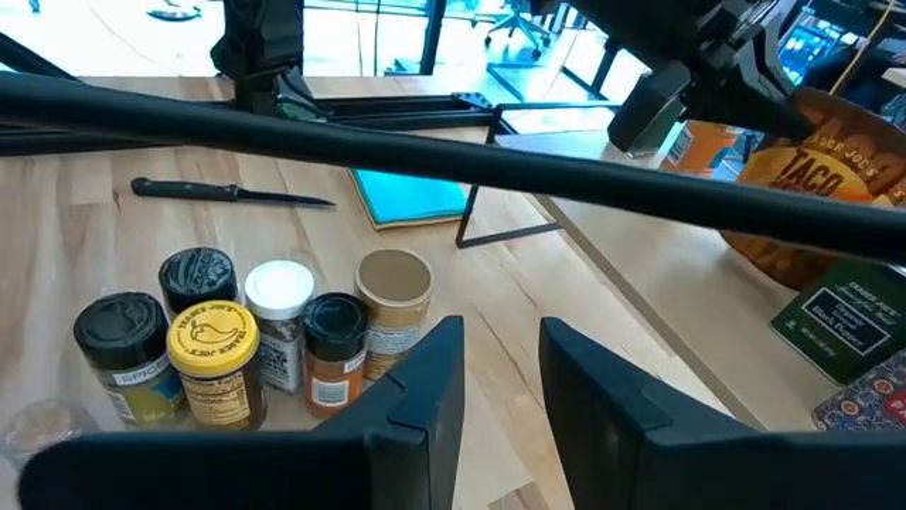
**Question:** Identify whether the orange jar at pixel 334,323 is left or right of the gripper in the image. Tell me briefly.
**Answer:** Left for the orange jar at pixel 334,323.

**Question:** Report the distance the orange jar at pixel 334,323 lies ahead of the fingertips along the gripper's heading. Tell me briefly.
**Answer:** 17.0 cm in the pointing direction.

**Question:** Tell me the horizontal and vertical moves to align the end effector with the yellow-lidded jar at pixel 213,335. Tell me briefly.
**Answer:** Approximately 15.9 cm to the left and 8.3 cm down.

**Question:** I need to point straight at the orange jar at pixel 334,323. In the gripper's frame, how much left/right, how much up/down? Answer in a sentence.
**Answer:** Aligning the claw with the orange jar at pixel 334,323 in the tool frame takes 9.4 cm to the left and 9.1 cm down.

